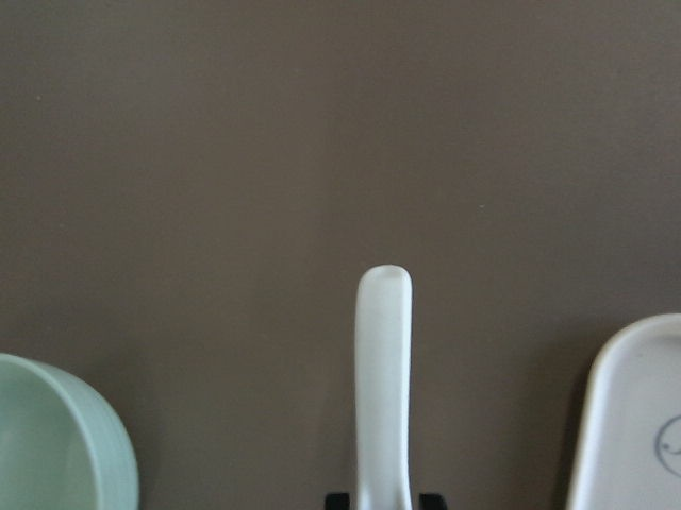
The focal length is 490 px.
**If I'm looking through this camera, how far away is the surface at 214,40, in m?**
Around 0.30 metres.

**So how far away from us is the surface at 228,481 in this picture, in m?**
That's 0.24 metres.

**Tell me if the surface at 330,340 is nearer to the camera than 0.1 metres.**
no

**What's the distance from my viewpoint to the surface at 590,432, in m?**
It's roughly 0.20 metres from the lens.

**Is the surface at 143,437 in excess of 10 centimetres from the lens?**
yes

